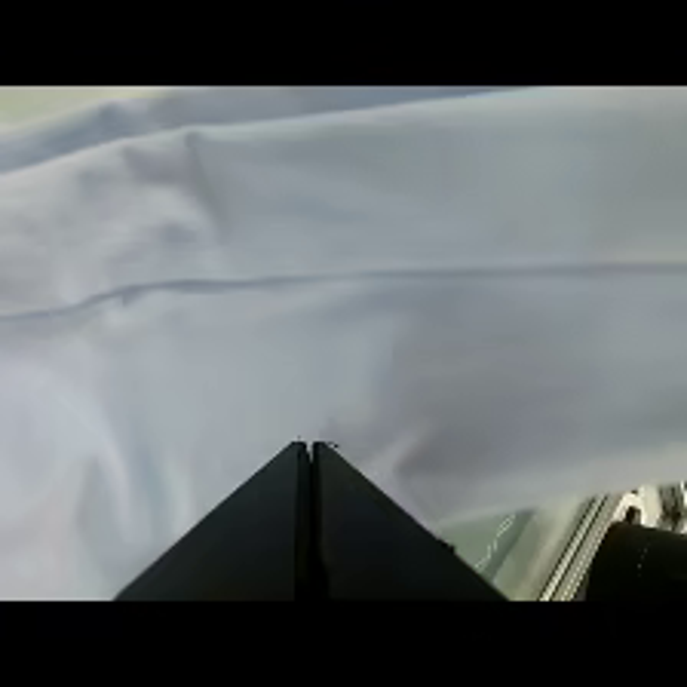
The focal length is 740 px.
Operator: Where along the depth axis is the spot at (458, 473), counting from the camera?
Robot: about 41.8 centimetres
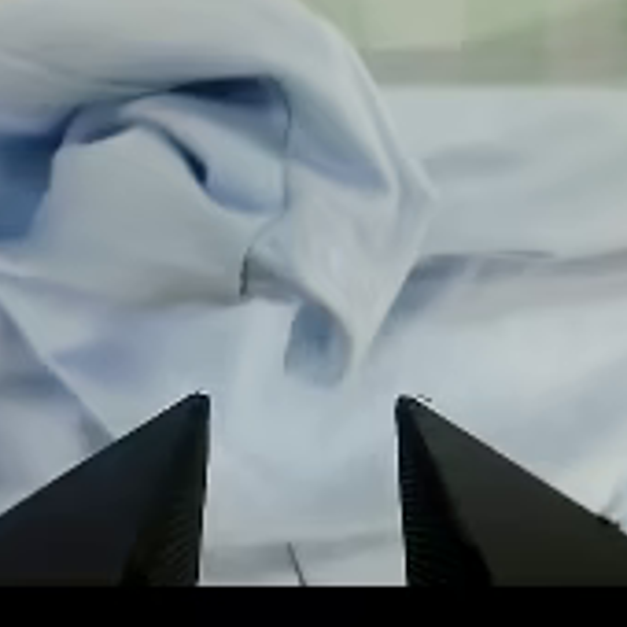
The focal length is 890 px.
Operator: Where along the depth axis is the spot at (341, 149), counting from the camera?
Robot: about 27.6 centimetres
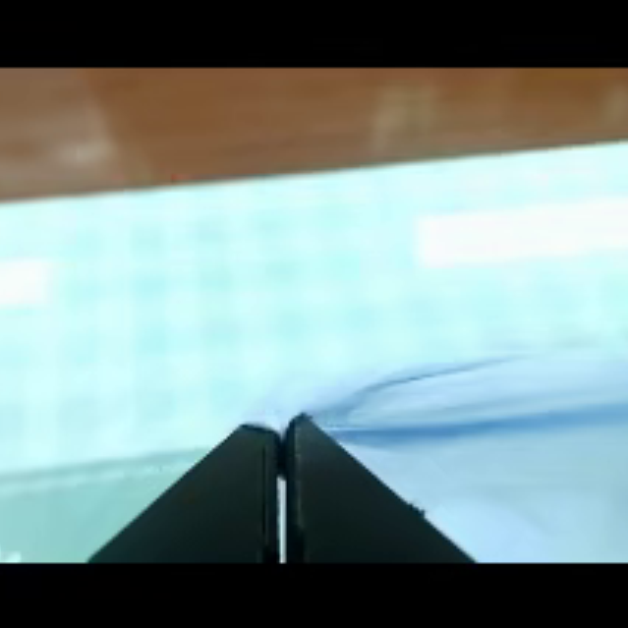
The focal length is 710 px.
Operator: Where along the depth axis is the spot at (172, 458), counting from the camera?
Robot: about 70.6 centimetres
